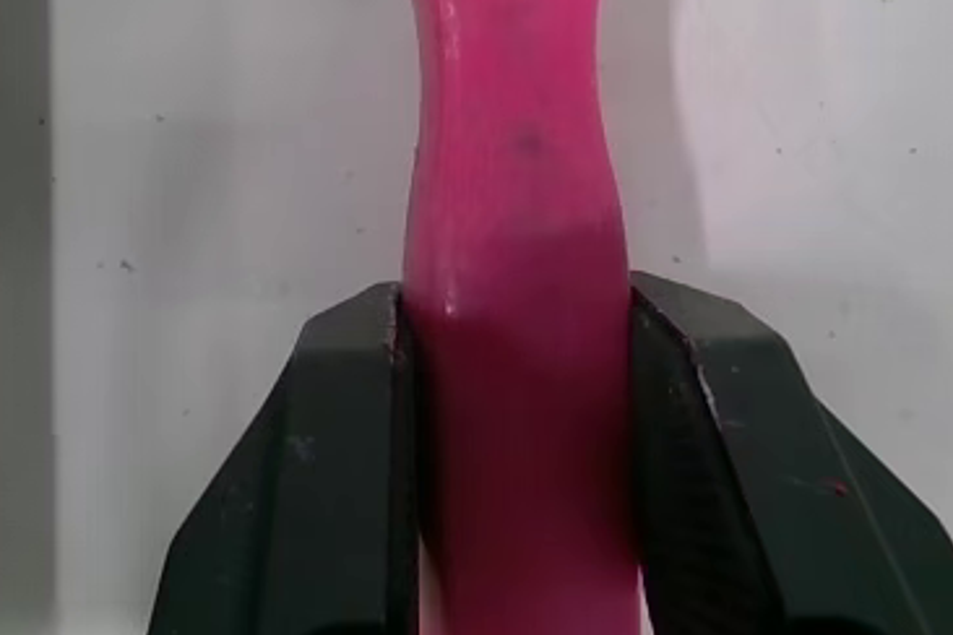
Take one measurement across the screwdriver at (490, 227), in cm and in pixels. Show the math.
Real size ≈ 1.9 cm
Edge pixels: (407, 231), (620, 223)
Apparent size = √((620 - 407)² + (231 - 223)²) = 213 px
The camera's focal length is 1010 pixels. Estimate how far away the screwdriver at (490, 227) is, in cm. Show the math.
Distance = focal length × real size / apparent size = 1010 × 1.9 / 213 = 9.0 cm
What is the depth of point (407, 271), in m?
0.090
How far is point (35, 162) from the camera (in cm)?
10.5
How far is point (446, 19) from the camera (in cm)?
8.7
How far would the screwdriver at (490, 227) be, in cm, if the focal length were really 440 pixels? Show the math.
Distance = focal length × real size / apparent size = 440 × 1.9 / 213 = 3.9 cm
